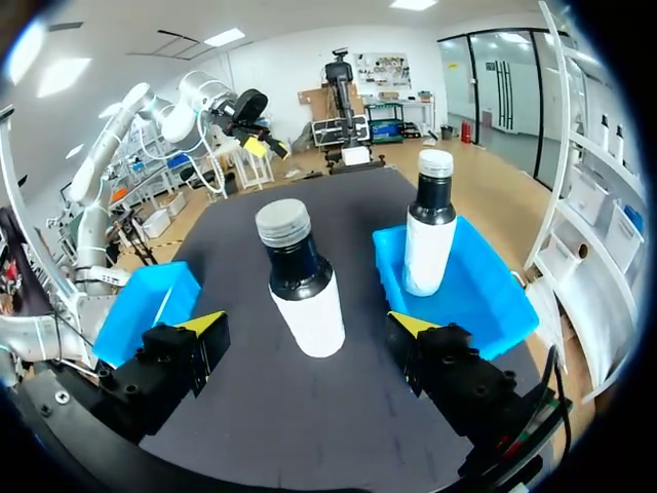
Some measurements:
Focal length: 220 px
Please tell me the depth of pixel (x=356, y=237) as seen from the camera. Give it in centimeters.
Roughly 43.4 cm.
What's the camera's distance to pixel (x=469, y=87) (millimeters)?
Roughly 2479 mm.
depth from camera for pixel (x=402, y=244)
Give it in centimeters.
Roughly 32.8 cm.
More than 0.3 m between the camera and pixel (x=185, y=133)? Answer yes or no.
Yes.
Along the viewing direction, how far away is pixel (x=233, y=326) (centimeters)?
Roughly 30.8 cm.
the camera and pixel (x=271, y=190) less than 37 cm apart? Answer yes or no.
No.
